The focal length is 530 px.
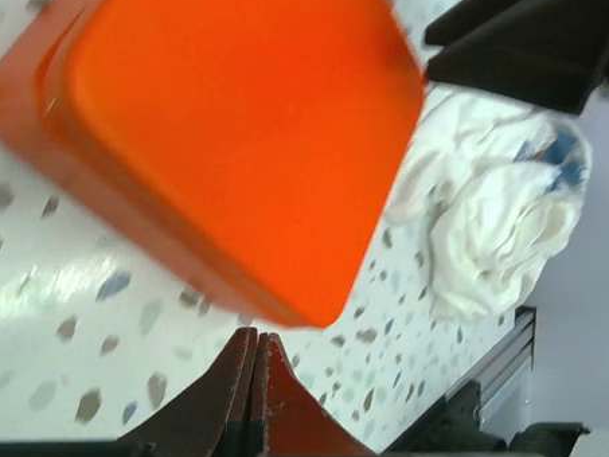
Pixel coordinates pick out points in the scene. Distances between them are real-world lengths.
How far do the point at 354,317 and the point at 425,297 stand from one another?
11.7 cm

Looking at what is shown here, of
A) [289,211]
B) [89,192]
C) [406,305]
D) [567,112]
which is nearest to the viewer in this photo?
[89,192]

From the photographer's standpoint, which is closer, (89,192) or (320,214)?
(89,192)

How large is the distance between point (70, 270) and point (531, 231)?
0.418 meters

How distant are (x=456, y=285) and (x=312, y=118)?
291 mm

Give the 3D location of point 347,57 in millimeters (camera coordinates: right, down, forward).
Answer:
(22, -88, 274)

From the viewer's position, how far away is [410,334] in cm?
49.1

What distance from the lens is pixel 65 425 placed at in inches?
9.46

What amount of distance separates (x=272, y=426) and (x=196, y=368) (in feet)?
0.769

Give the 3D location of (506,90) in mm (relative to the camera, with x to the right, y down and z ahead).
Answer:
(105, -72, 280)

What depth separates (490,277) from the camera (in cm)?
51.1

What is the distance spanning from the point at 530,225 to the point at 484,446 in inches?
8.73

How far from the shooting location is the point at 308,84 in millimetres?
251

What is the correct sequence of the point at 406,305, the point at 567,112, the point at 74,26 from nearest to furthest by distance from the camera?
the point at 74,26, the point at 567,112, the point at 406,305

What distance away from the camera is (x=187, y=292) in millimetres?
289

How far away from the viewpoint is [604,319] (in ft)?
2.266

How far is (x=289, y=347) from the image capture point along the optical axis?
14.15 inches

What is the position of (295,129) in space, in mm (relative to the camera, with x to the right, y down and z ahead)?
(-5, -45, 245)

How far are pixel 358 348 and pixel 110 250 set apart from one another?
0.239 meters

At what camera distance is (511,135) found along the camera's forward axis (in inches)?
20.50

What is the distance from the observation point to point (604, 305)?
686 mm

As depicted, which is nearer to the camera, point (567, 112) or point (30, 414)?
point (30, 414)
